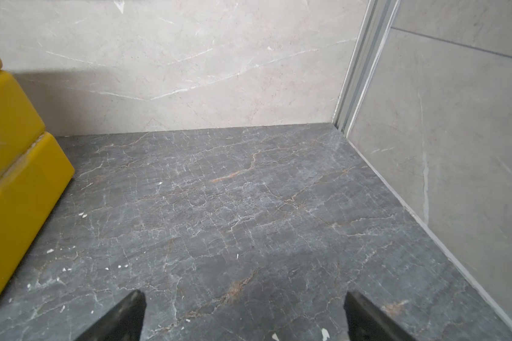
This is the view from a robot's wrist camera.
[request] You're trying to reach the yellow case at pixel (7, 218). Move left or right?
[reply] left
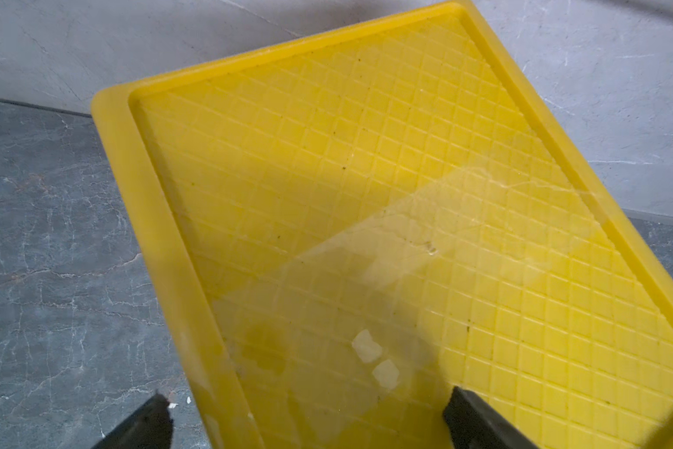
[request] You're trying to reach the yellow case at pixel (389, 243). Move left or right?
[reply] right
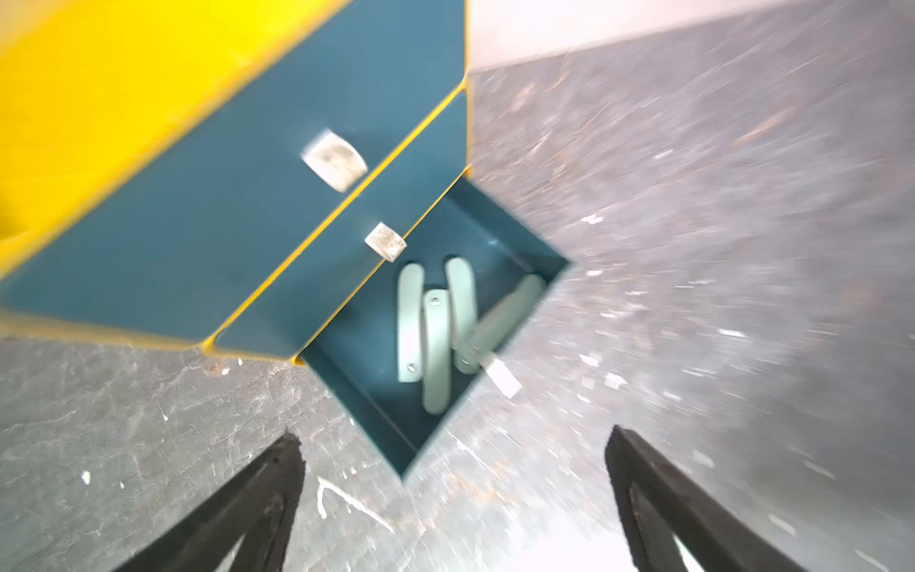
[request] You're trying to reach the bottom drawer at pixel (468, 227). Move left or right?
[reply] right
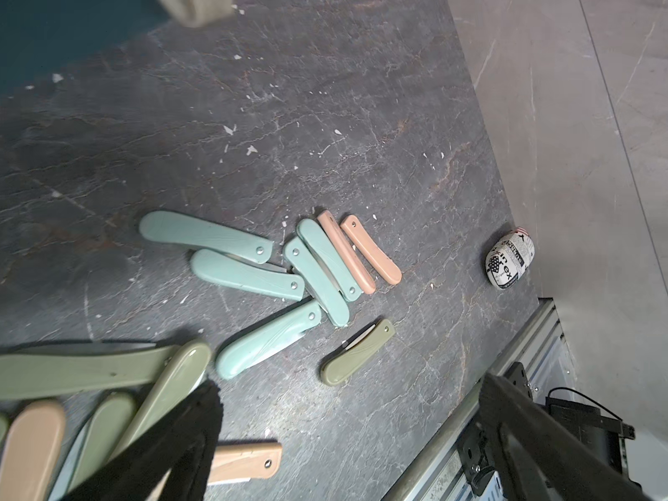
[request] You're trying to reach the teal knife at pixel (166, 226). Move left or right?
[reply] left
